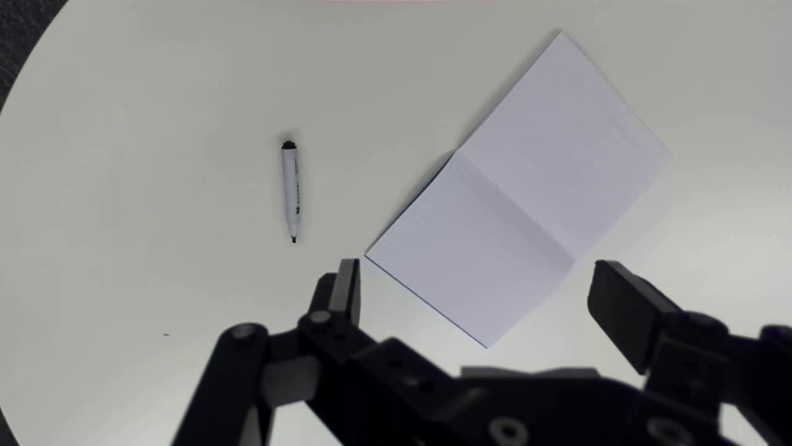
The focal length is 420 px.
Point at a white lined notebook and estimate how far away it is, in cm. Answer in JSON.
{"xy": [562, 158], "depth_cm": 52.2}
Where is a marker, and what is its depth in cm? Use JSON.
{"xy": [289, 147], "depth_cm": 47.2}
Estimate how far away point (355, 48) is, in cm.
46.2
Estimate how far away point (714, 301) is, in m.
0.61
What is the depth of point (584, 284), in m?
0.58
